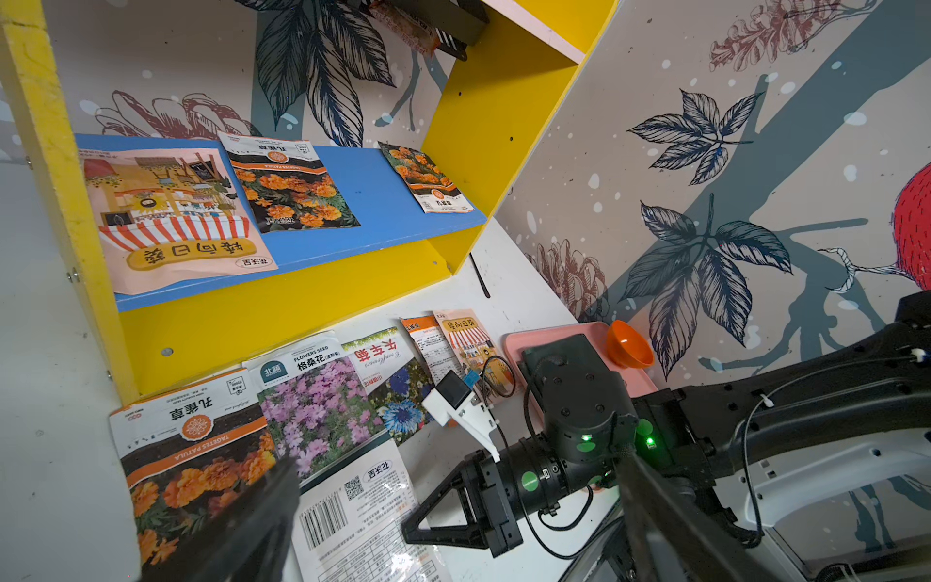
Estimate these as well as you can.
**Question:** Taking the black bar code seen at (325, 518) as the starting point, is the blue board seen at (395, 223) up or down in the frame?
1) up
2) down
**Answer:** 1

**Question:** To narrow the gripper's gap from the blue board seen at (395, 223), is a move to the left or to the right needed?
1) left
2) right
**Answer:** 1

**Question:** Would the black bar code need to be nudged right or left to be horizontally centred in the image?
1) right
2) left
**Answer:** 1

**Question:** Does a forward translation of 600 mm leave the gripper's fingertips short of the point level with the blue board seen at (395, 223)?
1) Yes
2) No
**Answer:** 2

